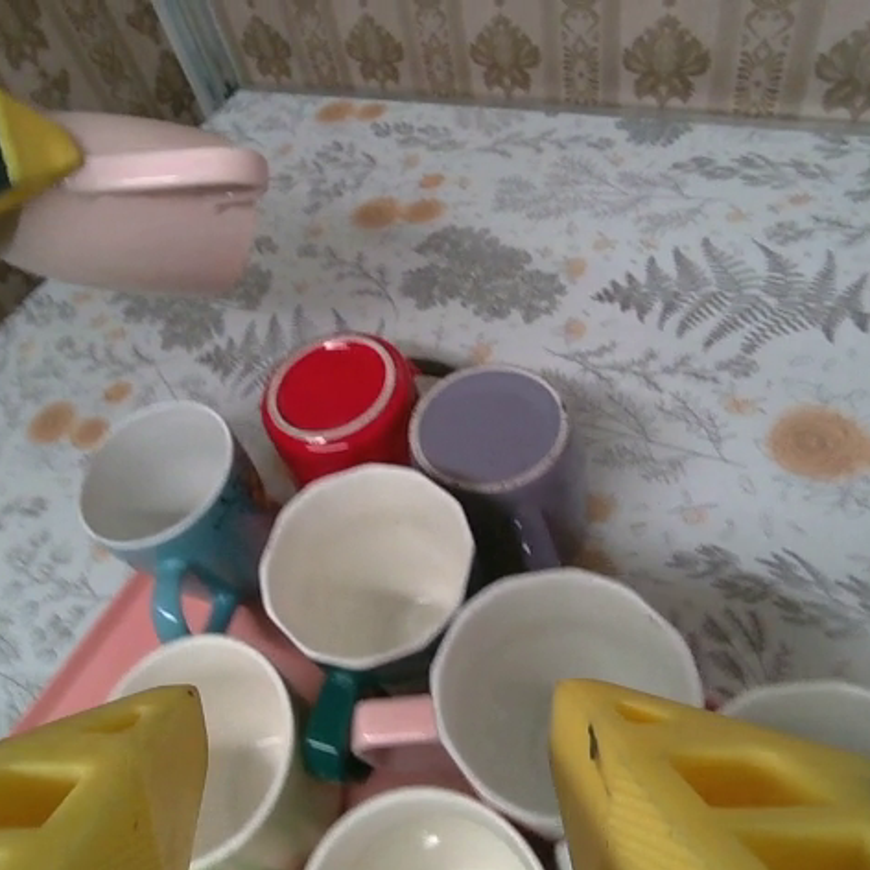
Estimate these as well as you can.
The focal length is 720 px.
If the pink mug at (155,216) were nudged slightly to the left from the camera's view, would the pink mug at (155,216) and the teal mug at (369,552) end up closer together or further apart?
further apart
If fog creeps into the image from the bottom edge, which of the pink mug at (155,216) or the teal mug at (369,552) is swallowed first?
the teal mug
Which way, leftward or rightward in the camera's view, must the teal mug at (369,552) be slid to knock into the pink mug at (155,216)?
leftward
